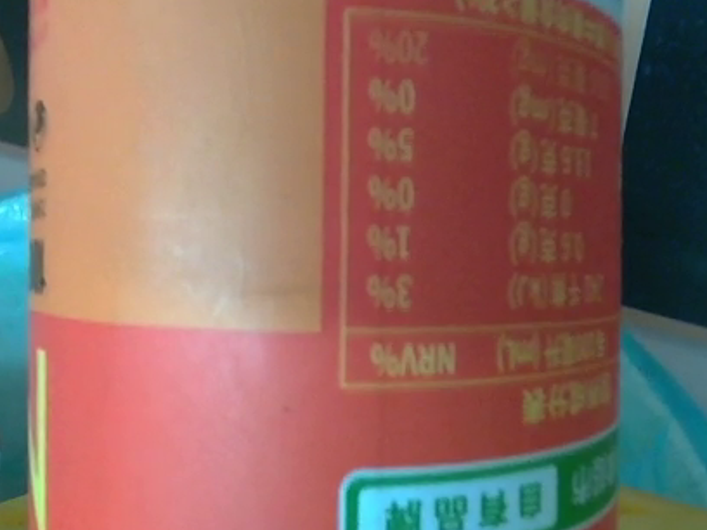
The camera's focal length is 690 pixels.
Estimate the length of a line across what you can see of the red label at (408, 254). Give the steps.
Real size ≈ 5.3 cm
Endpoints: (33, 254), (617, 254)
Size in pixels = 617 − 33 = 584 px
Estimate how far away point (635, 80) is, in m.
0.31
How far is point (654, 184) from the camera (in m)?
0.34
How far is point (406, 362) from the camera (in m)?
0.05
